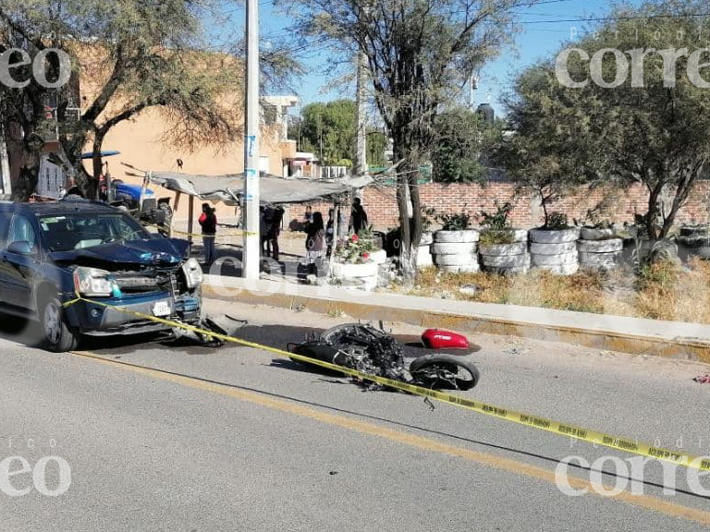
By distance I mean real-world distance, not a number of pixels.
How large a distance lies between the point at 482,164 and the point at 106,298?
1258cm

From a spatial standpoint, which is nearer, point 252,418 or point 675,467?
point 675,467

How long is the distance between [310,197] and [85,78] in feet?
27.1

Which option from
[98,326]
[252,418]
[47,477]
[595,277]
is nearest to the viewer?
[47,477]

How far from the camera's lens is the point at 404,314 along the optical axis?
445 inches

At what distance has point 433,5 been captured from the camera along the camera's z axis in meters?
15.4

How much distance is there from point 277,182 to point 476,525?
1311cm

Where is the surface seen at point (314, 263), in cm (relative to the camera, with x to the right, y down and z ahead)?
(-84, -5, 1707)

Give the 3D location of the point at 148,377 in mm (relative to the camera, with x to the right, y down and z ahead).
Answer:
(-2051, 1107, 8017)

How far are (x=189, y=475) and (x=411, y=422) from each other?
77.8 inches

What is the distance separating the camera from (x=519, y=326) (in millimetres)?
10235

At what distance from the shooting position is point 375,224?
31.2m

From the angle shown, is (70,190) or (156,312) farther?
(70,190)

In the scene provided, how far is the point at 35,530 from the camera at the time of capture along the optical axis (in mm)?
4507

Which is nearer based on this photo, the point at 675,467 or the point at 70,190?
the point at 675,467

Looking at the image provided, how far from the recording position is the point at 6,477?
17.4ft

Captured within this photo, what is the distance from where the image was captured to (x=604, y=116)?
15.8 meters

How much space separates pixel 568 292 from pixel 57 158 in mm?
12512

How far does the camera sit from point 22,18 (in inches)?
702

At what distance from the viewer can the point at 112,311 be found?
8752mm

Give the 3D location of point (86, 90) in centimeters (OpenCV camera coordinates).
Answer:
(-905, -591, 2713)

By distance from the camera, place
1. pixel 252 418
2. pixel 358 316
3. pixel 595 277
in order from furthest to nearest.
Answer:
pixel 595 277, pixel 358 316, pixel 252 418

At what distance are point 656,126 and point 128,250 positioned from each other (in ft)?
35.5
